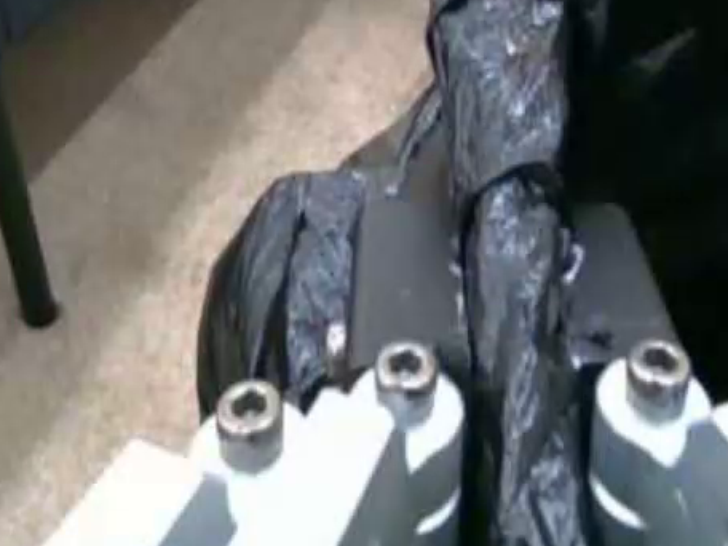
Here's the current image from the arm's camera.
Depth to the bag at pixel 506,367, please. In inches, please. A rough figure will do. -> 4 inches
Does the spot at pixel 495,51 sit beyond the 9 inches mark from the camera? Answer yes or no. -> no
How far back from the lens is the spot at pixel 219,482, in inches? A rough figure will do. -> 3 inches
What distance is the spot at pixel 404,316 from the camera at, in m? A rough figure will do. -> 0.10 metres
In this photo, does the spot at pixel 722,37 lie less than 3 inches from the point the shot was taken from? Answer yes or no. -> no
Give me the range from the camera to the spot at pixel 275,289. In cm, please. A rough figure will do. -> 14 centimetres
